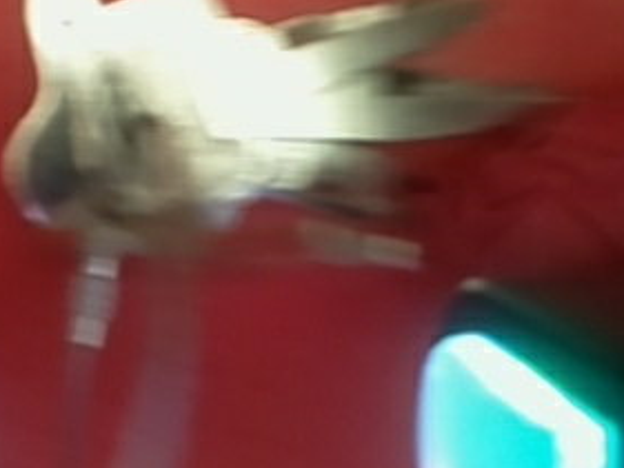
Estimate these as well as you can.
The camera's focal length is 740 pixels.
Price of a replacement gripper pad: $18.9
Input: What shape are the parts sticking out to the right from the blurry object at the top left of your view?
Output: They are long and narrow, tapering towards the ends.
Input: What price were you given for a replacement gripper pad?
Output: $18.9
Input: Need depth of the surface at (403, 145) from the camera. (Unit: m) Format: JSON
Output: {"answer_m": 0.090}
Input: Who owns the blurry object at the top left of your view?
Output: Can't tell from the photo.
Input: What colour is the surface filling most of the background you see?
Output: The background surface is red.
